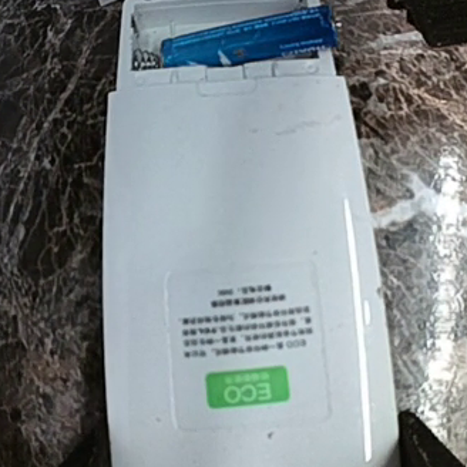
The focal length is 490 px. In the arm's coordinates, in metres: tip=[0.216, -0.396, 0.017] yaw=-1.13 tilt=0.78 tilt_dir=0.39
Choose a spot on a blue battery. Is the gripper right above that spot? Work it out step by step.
Blue battery: pixel (299, 32)
Where the gripper would land: (260, 441)
Offset right in the picture ≈ 0.009 m
Offset up in the picture ≈ 0.087 m
Picture right, in the arm's axes = (cos(yaw), sin(yaw)) = (cos(-1.13), sin(-1.13)) = (0.427, -0.904)
Picture up, in the arm's axes = (-sin(yaw), cos(yaw)) = (0.904, 0.427)
Move = offset right × picture right + offset up × picture up = 0.009 × (0.427, -0.904) + 0.087 × (0.904, 0.427) = (0.082, 0.029) m
Target = tip + move = (0.216, -0.396) + (0.082, 0.029) = (0.298, -0.367) m
Length of the move = √(0.082² + 0.029²) = 0.087 m
Lined up (within 0.02 m)? 0.087 ≥ 0.02, so no
